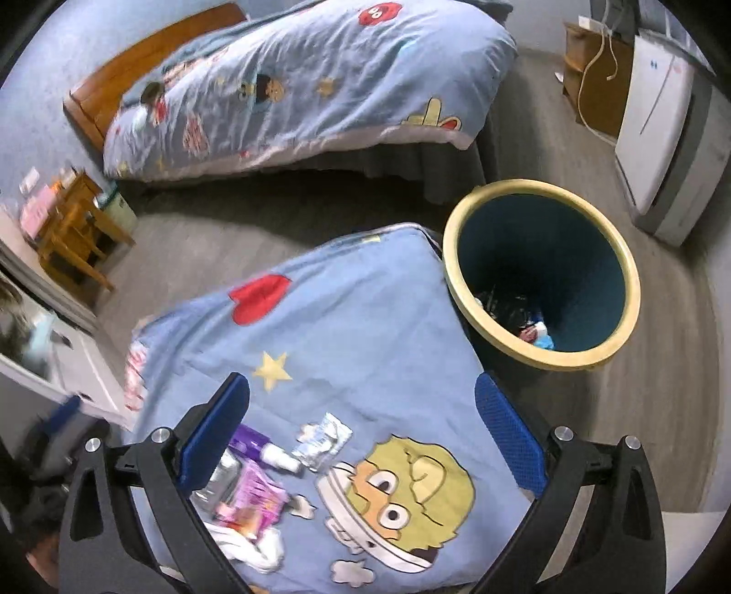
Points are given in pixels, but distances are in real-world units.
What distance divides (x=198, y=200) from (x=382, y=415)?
117.9 centimetres

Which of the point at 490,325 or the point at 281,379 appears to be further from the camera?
the point at 281,379

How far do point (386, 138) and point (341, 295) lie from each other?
0.235 meters

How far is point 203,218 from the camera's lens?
0.931 metres

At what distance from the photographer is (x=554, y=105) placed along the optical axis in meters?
0.898

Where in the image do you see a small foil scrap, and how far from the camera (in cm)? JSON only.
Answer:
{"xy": [322, 439], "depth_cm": 25.5}

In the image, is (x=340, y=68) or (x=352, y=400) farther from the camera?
(x=340, y=68)

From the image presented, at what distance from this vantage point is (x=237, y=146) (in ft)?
1.973

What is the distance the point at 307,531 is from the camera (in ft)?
0.679

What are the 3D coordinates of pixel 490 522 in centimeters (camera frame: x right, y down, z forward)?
(11.8, 20.3, 17.5)

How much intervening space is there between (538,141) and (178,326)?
1.181m

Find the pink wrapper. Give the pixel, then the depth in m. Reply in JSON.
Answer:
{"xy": [256, 496], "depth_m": 0.219}

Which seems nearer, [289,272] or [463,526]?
[463,526]

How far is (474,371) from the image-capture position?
253 mm

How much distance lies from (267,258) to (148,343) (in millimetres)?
422

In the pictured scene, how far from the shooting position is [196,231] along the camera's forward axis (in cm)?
90.2

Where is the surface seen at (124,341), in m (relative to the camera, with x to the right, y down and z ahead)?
(-0.860, 0.153, 0.742)

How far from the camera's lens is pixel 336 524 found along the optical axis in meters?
0.207

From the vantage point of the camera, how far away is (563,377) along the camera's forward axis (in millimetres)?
418
